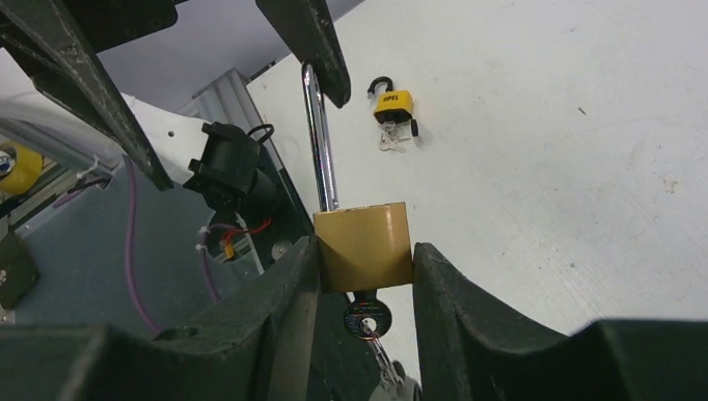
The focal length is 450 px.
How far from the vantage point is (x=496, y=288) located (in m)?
0.466

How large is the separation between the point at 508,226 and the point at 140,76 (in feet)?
1.995

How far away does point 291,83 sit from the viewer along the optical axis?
2.363 ft

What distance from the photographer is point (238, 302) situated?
0.092m

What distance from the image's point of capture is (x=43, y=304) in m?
0.731

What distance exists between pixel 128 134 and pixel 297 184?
0.498 metres

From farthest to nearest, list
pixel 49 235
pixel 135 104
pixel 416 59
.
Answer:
1. pixel 49 235
2. pixel 416 59
3. pixel 135 104

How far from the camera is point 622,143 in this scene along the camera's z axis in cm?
47.3

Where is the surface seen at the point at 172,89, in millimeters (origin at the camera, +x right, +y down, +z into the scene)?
(-304, -187, 770)

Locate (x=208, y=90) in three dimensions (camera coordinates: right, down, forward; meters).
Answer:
(-0.251, -0.190, 0.788)

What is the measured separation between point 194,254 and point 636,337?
0.667 m

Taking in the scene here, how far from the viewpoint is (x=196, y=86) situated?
0.783 metres

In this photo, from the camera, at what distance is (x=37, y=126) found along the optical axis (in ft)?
2.280

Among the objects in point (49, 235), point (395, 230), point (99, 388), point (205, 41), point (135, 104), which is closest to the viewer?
point (99, 388)

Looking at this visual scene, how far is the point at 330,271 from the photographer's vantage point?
0.139 metres

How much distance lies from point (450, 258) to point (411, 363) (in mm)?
119

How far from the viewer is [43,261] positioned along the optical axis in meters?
0.774

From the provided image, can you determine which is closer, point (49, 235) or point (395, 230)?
point (395, 230)

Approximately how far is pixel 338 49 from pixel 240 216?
1.650 feet

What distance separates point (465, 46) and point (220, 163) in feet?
1.194

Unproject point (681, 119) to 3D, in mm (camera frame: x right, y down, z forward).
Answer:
(349, -86, 457)

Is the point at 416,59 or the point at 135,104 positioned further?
the point at 416,59

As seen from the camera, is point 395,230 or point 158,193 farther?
point 158,193
